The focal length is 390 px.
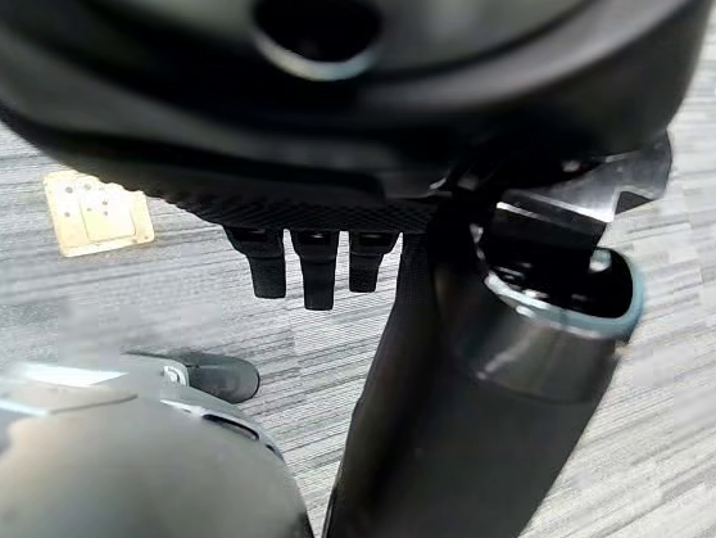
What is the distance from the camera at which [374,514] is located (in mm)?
86

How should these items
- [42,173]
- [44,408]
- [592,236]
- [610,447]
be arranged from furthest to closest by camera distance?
[610,447] > [42,173] > [44,408] > [592,236]

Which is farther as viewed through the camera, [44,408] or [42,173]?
[42,173]

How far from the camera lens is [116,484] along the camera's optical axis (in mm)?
83

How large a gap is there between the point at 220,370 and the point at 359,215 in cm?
50.1

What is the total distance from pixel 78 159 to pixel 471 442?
8.3cm

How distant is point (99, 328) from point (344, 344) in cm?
34.0

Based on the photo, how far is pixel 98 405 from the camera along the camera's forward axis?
0.116 meters

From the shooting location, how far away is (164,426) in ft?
0.379

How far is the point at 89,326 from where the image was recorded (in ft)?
1.719

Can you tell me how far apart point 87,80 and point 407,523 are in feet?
0.315

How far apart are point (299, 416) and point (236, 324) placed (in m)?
0.169

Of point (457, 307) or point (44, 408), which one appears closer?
point (457, 307)

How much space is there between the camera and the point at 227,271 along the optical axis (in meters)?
0.572

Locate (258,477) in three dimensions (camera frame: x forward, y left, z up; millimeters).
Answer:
(126, 33, -70)

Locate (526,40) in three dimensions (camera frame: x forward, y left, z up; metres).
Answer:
(0.049, -0.020, 0.027)

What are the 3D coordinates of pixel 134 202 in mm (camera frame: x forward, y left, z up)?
(533, 298, 88)

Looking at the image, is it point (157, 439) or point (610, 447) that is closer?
point (157, 439)

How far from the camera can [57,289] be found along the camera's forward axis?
1.708ft

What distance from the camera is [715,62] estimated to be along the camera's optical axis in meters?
0.870

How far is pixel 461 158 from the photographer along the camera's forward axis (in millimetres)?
62

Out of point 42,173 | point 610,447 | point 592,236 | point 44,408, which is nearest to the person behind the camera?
point 592,236

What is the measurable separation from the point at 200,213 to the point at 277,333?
52.0 cm
